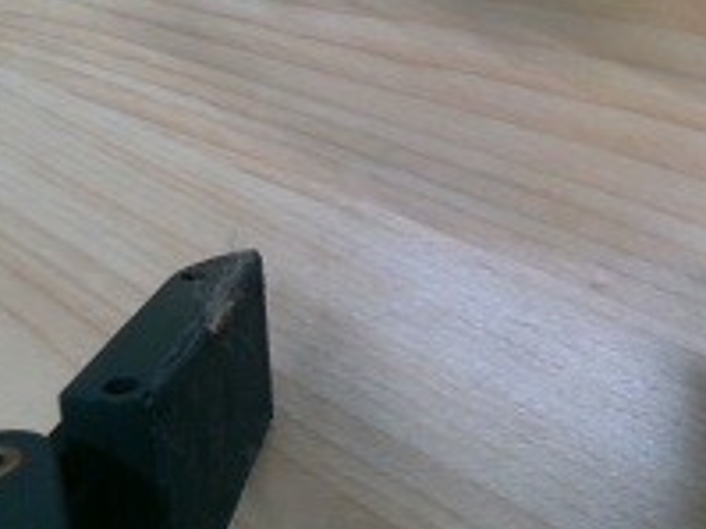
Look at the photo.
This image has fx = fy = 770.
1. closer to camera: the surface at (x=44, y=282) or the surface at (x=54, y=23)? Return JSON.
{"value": "surface at (x=44, y=282)"}
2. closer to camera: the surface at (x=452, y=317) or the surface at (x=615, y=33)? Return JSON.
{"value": "surface at (x=452, y=317)"}
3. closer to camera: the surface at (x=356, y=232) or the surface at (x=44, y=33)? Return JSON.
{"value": "surface at (x=356, y=232)"}
